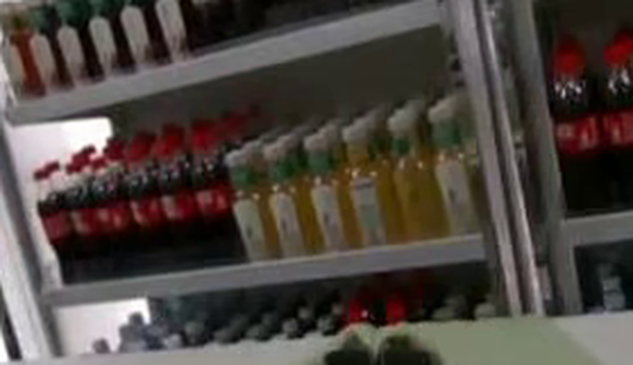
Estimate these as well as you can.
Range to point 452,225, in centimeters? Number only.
113.9
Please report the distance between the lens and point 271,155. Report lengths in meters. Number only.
1.251
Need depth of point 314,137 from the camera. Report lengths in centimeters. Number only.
122.6
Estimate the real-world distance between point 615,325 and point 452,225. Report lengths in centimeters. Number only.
60.1
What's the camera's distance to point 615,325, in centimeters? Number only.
54.0
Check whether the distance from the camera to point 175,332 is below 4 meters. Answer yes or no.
yes
